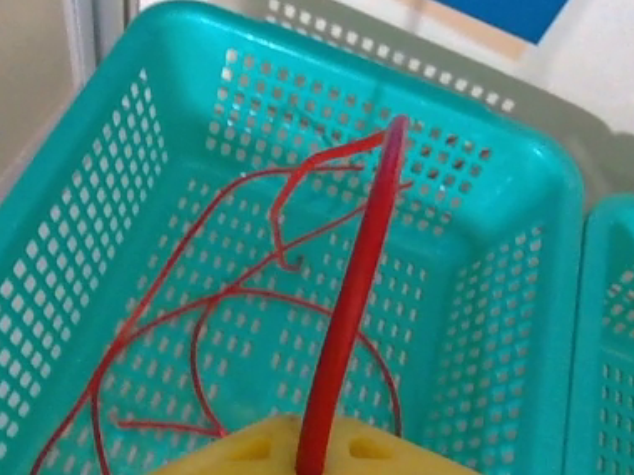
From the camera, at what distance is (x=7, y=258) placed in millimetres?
277

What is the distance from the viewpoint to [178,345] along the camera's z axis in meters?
0.374

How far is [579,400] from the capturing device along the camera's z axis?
0.981 ft

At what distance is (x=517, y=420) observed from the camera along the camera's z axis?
0.303m

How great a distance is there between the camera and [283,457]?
80 mm

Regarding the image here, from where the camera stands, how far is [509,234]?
0.387 meters

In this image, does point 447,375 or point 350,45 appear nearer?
point 447,375

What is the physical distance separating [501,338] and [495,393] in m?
0.031

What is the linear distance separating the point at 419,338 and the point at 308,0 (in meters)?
0.223

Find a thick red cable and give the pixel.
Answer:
(352, 295)

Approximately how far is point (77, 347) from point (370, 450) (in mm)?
306

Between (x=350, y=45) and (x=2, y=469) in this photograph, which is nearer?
(x=2, y=469)

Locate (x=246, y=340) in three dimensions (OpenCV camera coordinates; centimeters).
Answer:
(-4.1, 5.9, 38.4)

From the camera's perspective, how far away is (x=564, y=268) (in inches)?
13.13

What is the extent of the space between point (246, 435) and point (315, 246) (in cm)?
33.9

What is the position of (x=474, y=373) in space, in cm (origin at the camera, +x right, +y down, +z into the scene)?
(8.3, 7.2, 35.3)

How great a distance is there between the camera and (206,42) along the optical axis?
14.56 inches
